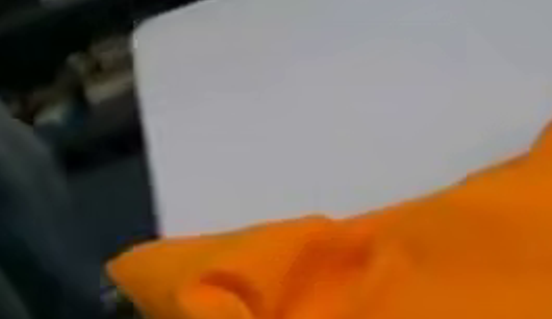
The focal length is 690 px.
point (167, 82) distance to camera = 508 mm
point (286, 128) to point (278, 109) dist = 23 mm
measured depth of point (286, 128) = 430 mm
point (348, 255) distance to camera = 291 mm
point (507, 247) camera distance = 302 mm
